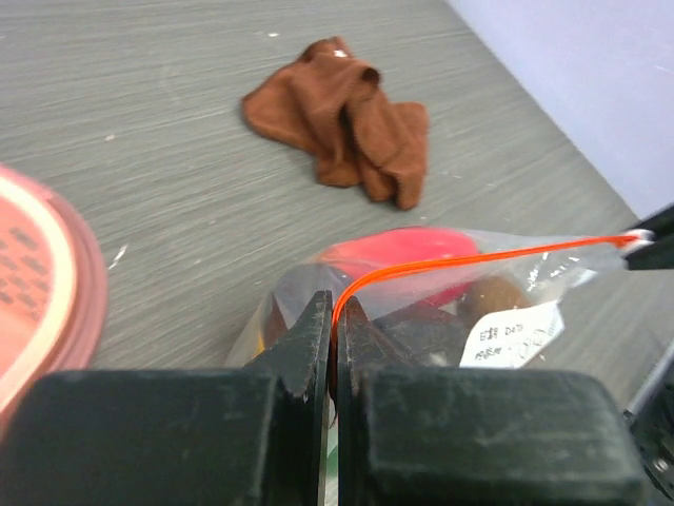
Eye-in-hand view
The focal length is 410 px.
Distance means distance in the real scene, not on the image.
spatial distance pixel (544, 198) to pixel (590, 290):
13.8cm
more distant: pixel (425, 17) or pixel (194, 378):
pixel (425, 17)
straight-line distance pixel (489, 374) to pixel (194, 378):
2.5cm
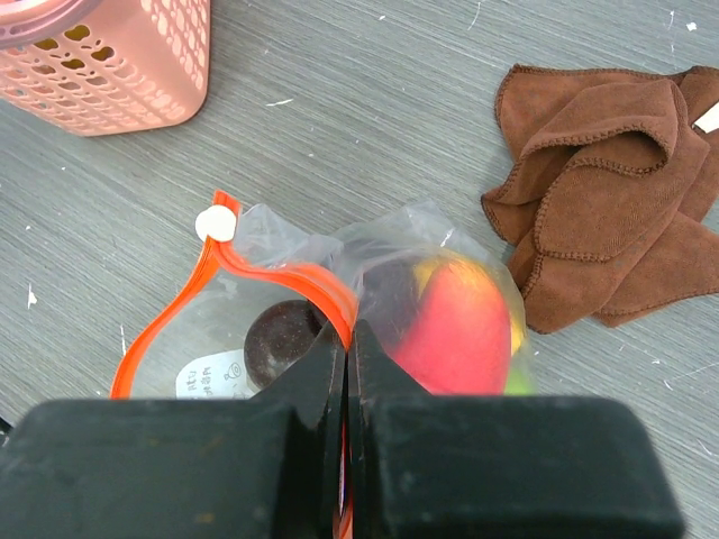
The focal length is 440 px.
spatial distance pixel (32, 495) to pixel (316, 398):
5.4cm
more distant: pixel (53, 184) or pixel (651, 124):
pixel (53, 184)
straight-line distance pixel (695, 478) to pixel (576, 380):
10.1cm
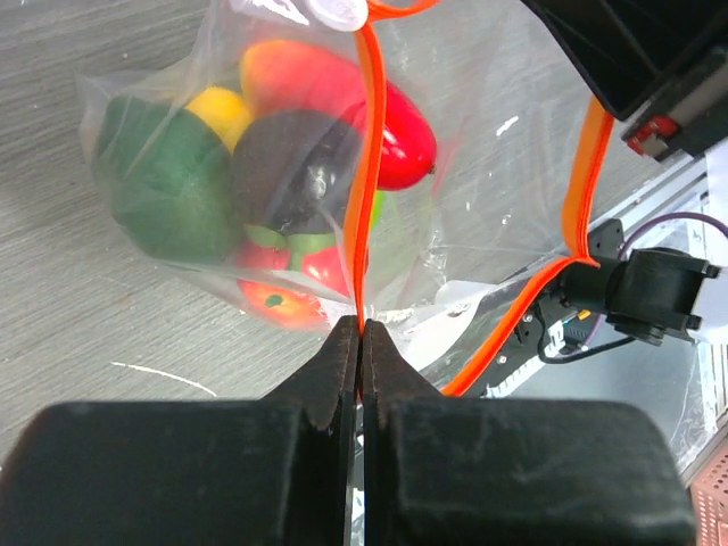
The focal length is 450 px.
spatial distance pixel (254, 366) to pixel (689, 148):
31.6cm
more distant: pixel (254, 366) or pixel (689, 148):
pixel (254, 366)
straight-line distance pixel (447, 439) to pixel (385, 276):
37.5cm
